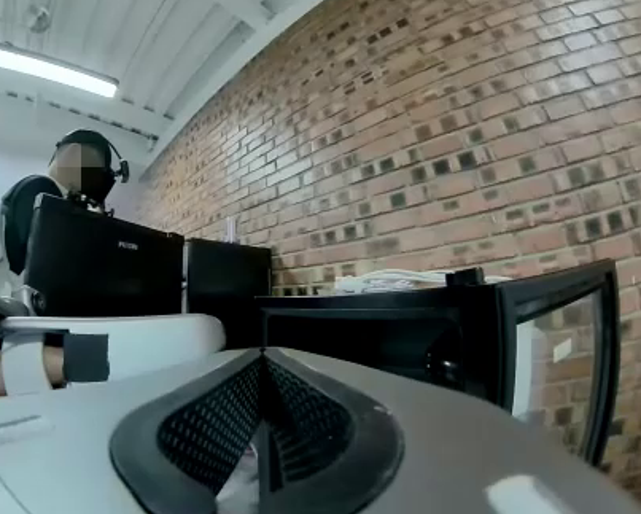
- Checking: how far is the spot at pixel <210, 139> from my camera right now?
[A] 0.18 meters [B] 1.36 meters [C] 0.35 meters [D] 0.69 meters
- B
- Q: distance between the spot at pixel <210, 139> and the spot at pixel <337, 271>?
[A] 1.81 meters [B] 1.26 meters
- B
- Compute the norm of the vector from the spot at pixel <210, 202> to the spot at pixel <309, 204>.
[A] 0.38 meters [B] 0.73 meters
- B
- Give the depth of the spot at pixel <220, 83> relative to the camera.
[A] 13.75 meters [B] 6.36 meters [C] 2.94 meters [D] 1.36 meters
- D
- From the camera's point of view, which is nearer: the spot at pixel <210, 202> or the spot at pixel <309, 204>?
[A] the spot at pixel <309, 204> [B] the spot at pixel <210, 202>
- A
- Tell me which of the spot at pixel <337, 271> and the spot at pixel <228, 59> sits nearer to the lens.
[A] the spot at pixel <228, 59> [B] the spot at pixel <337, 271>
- B
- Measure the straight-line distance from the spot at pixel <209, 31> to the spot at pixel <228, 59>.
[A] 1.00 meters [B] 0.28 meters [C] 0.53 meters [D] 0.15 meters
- B
